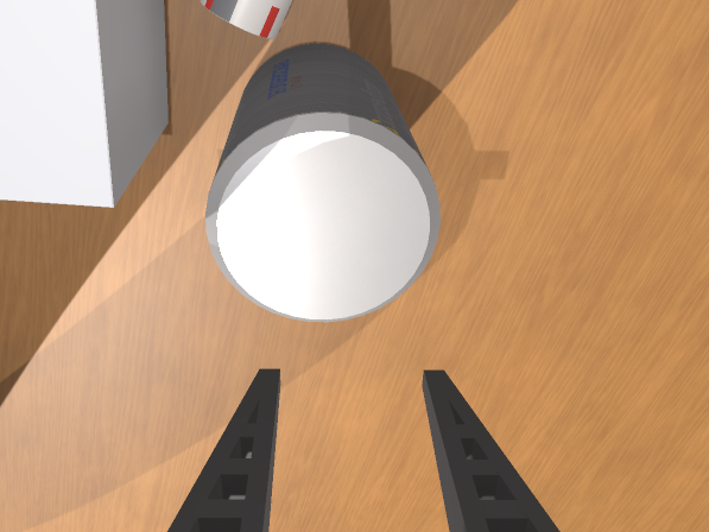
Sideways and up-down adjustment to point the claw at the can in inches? Roughly 0.3 in left and 0.7 in up.
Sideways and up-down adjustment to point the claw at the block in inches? Roughly 3.4 in left and 1.9 in up.
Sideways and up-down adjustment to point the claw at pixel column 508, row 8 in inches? Roughly 2.9 in right and 2.2 in up.
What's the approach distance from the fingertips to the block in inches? The block: 3.1 in.
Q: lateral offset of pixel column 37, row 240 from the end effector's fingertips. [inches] About 6.0 in left.
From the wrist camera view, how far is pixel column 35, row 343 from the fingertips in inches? Distance is 10.6 in.
